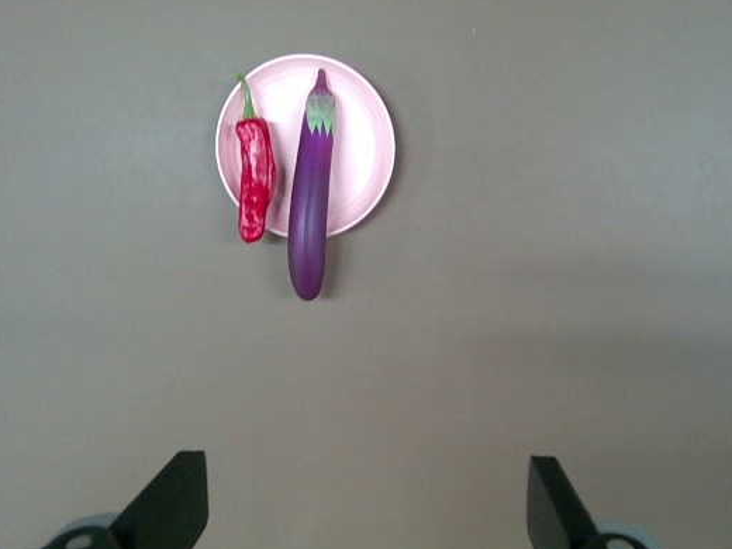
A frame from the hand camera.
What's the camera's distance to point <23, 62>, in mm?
648mm
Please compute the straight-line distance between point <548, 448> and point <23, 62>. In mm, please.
764mm
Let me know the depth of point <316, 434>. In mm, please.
676mm
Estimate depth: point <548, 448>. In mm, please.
651mm
